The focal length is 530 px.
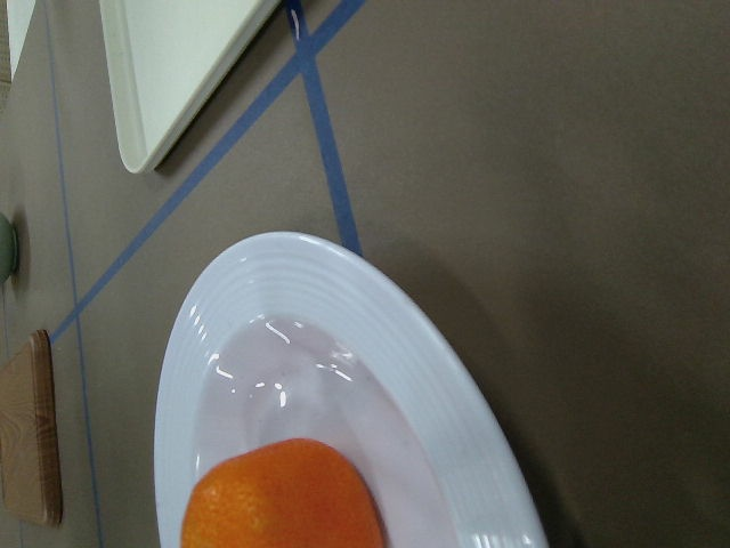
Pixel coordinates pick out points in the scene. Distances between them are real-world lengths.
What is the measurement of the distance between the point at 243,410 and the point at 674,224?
7.25 inches

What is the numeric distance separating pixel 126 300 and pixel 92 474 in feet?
0.645

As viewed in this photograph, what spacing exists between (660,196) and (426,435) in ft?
0.277

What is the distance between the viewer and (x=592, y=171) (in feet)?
0.461

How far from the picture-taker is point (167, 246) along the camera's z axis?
349 mm

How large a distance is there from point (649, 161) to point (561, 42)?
1.68 inches

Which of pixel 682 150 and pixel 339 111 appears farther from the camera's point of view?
pixel 339 111

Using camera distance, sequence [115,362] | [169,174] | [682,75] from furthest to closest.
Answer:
[115,362] → [169,174] → [682,75]

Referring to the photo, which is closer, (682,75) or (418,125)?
(682,75)

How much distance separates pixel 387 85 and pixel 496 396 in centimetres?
11.8

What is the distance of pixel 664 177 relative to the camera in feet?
0.419

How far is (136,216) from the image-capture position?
0.391 meters

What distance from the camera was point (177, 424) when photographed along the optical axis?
256mm

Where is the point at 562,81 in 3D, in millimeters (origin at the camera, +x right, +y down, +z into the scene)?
(55, -53, 146)

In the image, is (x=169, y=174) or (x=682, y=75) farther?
(x=169, y=174)

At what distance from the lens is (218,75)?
0.273 m

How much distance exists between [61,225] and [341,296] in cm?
50.8

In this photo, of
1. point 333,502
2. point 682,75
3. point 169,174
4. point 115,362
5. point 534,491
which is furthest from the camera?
point 115,362

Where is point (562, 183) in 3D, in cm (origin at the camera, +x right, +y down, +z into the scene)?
(5.5, -2.5, 14.7)

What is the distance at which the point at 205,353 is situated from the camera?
0.236 metres

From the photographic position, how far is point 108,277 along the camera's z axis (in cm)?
44.2

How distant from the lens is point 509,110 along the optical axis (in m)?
0.159

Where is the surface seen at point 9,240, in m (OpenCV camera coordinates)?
(-0.492, -0.044, 0.726)
